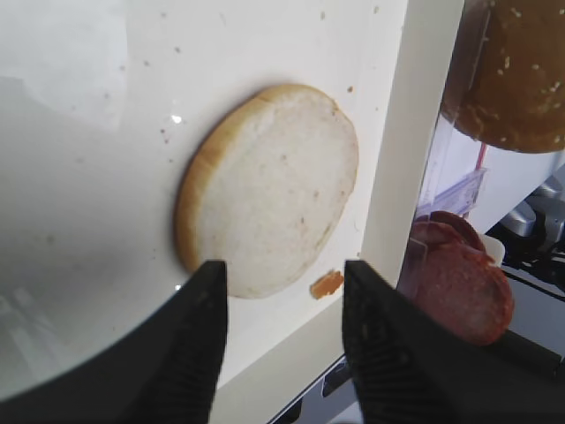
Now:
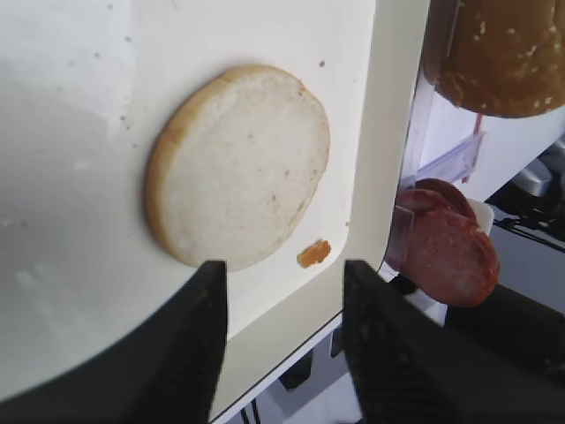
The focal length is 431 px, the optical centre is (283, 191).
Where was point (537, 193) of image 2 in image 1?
[522, 232]
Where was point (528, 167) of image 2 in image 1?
[517, 206]
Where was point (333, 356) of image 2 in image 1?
[325, 395]
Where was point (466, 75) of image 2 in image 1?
[487, 109]
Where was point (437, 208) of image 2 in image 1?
[451, 241]
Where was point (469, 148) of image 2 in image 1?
[471, 184]
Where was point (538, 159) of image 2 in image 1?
[525, 199]
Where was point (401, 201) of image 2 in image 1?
[414, 233]
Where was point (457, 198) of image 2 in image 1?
[469, 232]
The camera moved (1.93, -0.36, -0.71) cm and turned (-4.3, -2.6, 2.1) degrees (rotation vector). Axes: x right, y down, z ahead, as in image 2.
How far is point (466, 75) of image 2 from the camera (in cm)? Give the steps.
Match in image 1: (487, 109)
Lens distortion: small
Without the rotation = (487, 109) rotated by (4.3, 2.6, -2.1) degrees = (512, 64)
Disparity in x = 512 - 466 = 46 px
Pixels from centre = 512 - 283 = 229 px
Depth = (focal length · move right - pixels from centre · move ahead) / disparity = (431 · 1.93 - 229 · (-0.71)) / 46 = (831.83 - (-162.59)) / 46 = 994.42 / 46 = 21.6 cm
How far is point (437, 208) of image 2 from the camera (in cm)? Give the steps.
Match in image 1: (451, 241)
Lens distortion: small
Without the rotation = (451, 241) rotated by (4.3, 2.6, -2.1) degrees = (474, 202)
Disparity in x = 474 - 437 = 37 px
Pixels from centre = 474 - 283 = 191 px
Depth = (focal length · move right - pixels from centre · move ahead) / disparity = (431 · 1.93 - 191 · (-0.71)) / 37 = (831.83 - (-135.61)) / 37 = 967.44 / 37 = 26.1 cm
